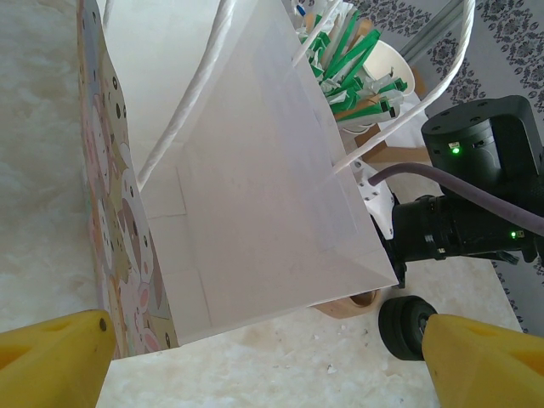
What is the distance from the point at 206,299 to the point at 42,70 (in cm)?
34.3

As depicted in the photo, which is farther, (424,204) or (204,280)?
(204,280)

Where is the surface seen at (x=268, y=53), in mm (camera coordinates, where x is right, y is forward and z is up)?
(1, 231, 107)

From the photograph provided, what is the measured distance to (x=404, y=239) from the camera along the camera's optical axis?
306 millimetres

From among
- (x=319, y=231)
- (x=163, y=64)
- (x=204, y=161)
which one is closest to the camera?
(x=319, y=231)

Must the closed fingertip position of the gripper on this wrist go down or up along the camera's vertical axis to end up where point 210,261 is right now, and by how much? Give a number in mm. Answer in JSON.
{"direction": "down", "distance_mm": 28}

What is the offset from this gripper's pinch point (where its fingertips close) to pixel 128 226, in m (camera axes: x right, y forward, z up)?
(-0.060, 0.050, 0.026)

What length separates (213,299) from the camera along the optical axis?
1.266 ft

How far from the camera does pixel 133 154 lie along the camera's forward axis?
384mm

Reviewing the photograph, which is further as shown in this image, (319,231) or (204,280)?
(204,280)

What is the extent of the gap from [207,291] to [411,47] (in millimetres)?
819

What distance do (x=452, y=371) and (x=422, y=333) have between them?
429 millimetres

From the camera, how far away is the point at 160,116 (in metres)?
0.332

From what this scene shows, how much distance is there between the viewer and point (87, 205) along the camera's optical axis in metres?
0.366

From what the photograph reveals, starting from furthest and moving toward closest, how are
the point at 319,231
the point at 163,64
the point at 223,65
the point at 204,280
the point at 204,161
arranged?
the point at 204,280 > the point at 204,161 > the point at 223,65 > the point at 163,64 > the point at 319,231

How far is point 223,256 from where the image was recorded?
34.5cm

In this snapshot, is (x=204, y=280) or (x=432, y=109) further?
(x=432, y=109)

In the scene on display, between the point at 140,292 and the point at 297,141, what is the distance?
0.426 feet

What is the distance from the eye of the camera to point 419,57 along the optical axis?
2.825ft

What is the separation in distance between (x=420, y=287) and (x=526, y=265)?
30.8cm

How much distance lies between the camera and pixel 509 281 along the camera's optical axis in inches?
27.89

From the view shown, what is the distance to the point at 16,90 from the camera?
14.99 inches

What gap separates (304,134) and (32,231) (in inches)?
11.71

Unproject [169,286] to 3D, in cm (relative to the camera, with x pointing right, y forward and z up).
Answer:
(-10.8, 37.4, -9.0)

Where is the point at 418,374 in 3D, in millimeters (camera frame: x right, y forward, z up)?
(222, 483, -244)

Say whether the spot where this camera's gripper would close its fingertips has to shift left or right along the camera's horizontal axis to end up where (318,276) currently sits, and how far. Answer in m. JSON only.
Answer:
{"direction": "right", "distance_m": 0.032}

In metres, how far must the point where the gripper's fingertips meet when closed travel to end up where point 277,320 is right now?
0.341
